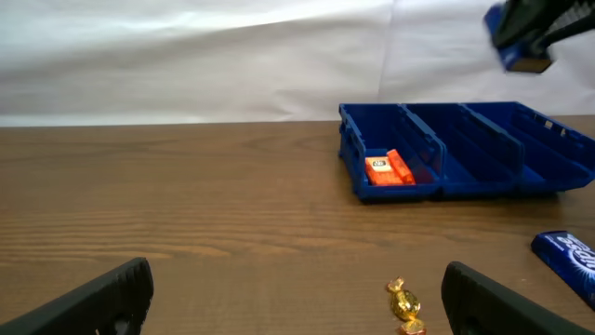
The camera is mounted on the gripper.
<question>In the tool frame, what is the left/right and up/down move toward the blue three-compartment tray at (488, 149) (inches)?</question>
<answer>9.8 to the right, then 3.4 down</answer>
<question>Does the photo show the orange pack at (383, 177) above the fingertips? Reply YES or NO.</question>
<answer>YES</answer>
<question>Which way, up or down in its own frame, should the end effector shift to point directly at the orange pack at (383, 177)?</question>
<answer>down</answer>
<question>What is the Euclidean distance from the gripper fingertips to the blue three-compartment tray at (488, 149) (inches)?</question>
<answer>16.4</answer>
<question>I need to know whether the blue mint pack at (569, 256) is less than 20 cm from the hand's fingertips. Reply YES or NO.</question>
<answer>NO</answer>
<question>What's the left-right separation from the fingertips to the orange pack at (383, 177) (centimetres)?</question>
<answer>10.1 to the right</answer>
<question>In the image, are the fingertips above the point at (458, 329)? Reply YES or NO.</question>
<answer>YES</answer>
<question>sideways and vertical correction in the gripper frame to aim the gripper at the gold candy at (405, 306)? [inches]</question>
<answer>3.6 to the right, then 5.8 down</answer>
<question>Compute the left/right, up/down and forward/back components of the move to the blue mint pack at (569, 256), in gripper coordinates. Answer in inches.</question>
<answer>10.1 to the right, then 5.1 down, then 6.5 forward</answer>
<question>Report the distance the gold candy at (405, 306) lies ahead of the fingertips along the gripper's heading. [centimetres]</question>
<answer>11.2</answer>
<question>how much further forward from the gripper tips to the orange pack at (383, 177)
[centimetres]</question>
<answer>27.9</answer>
